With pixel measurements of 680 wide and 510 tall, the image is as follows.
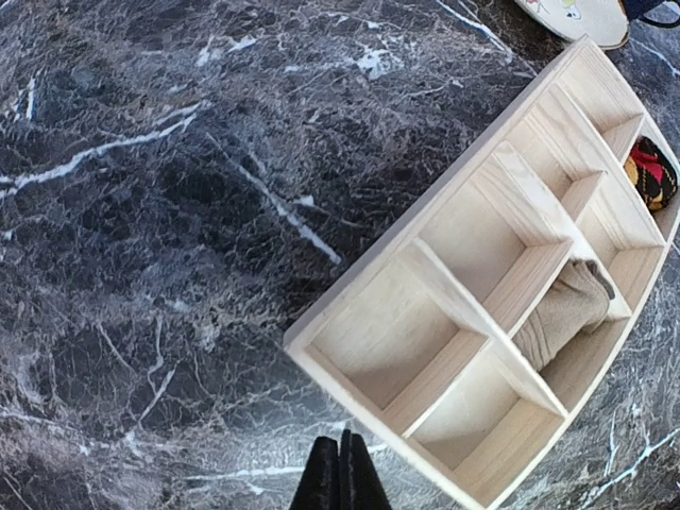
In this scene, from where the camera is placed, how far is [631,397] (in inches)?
9.35

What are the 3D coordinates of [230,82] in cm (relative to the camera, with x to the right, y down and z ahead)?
(-6.7, -11.5, 21.7)

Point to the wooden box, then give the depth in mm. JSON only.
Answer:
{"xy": [367, 328], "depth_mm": 215}

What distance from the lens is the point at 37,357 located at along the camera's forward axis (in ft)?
0.62

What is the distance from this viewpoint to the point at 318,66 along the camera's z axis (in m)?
0.22

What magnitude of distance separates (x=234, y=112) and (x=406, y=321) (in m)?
0.17

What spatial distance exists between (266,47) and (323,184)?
109mm

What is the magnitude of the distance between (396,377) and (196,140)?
194mm

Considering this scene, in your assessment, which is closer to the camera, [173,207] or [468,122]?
[173,207]

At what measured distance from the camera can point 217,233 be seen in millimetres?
210

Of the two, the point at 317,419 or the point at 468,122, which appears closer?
the point at 317,419

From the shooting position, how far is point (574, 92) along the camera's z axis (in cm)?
24.1

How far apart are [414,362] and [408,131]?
0.15 metres

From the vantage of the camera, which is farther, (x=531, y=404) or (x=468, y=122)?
(x=468, y=122)

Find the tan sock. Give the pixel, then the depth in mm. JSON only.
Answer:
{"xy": [563, 313], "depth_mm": 186}

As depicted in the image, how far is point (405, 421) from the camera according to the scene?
181mm

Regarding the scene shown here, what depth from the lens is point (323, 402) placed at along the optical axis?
0.689 feet

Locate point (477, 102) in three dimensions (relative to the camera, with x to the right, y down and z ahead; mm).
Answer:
(107, -112, 236)

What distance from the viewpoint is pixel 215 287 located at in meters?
0.21
